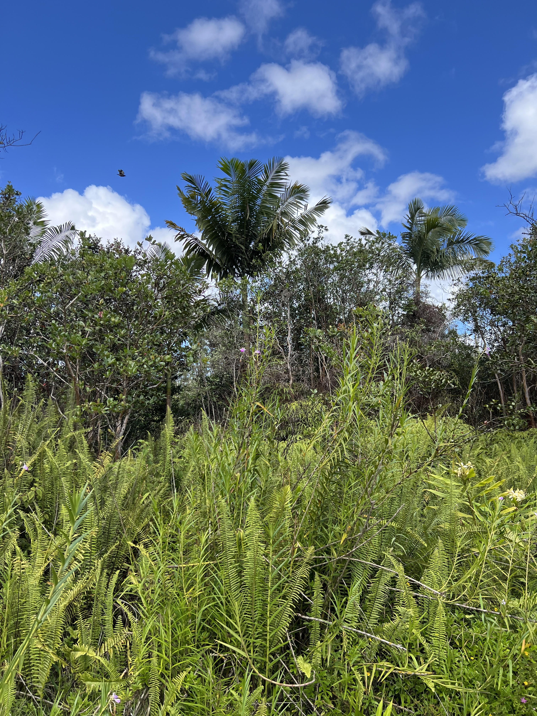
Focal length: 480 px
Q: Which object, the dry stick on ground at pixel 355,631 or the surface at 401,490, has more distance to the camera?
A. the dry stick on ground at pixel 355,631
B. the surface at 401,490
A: B
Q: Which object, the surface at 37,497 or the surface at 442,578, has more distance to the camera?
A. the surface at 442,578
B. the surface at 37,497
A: B
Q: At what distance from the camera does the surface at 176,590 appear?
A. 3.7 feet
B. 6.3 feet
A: B
